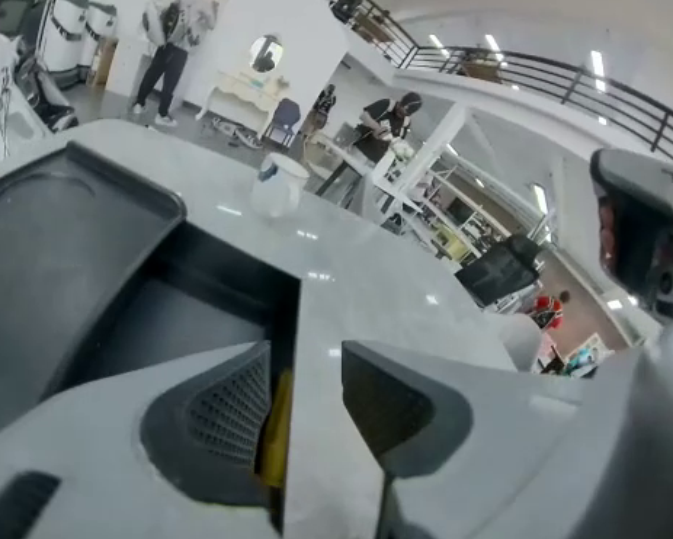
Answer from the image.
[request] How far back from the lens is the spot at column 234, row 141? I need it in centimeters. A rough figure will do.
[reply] Approx. 240 cm
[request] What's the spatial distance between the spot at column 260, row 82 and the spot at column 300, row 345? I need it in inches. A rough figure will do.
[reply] Approx. 145 in
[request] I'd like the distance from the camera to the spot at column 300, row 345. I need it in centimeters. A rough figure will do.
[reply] Approx. 24 cm
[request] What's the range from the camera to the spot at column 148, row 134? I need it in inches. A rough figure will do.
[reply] Approx. 11 in
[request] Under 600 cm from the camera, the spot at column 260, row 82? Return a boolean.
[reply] True
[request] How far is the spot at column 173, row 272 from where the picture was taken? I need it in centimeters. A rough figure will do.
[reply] Approx. 18 cm
